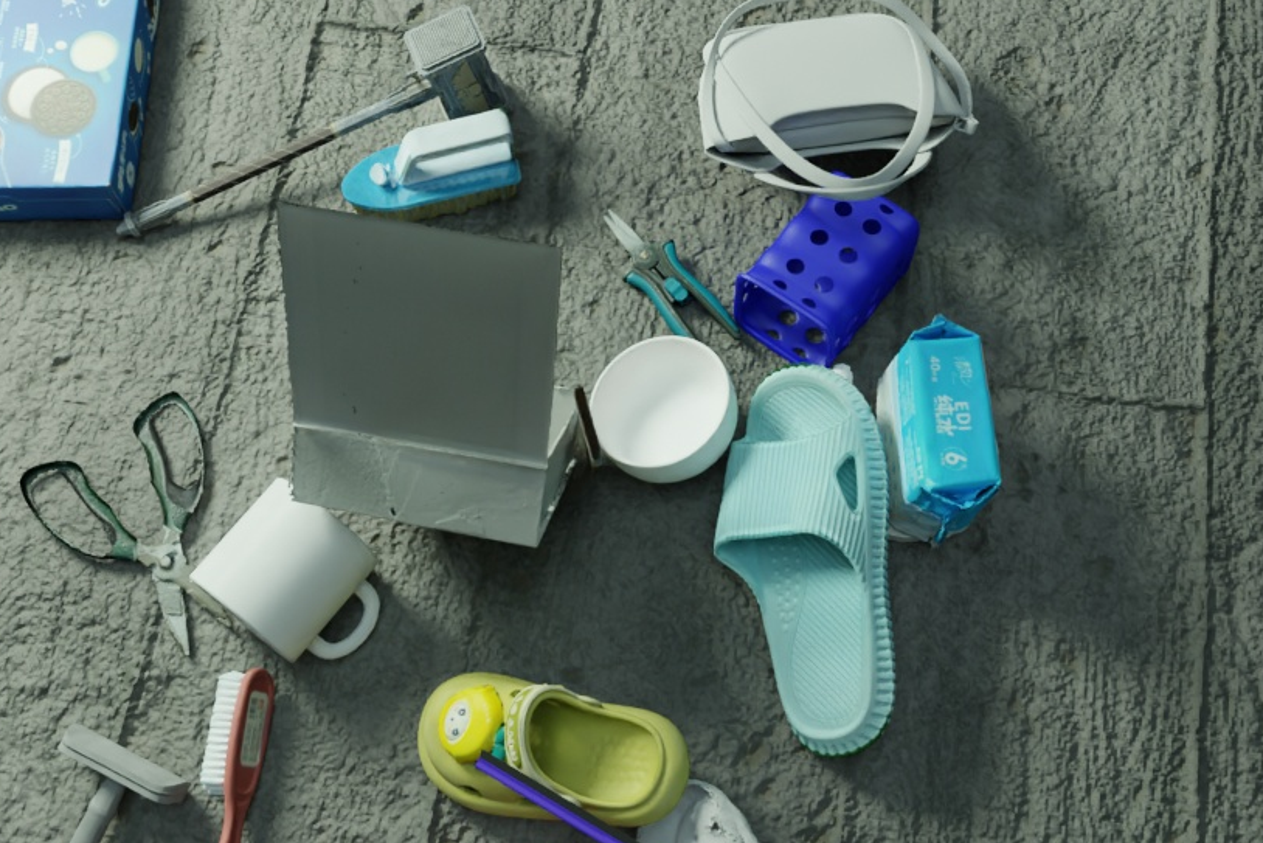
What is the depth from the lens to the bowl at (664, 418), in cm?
101.6
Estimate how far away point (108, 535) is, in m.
1.021
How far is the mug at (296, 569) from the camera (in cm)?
98.0
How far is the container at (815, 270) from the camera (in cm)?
104.1
